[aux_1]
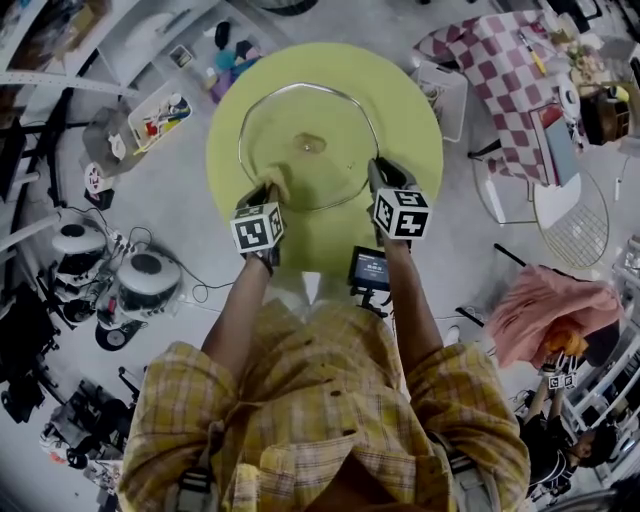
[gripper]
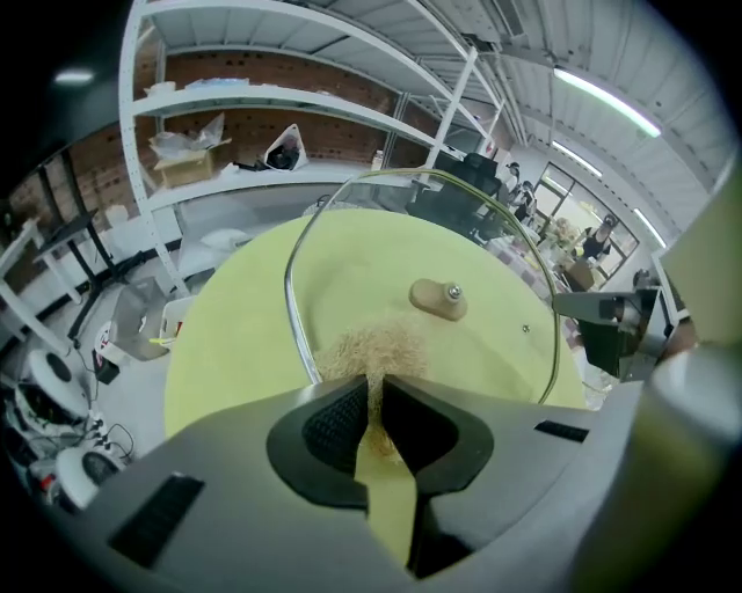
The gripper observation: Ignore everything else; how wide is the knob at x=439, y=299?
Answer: The knob at x=439, y=299 measures 3.7 cm across.
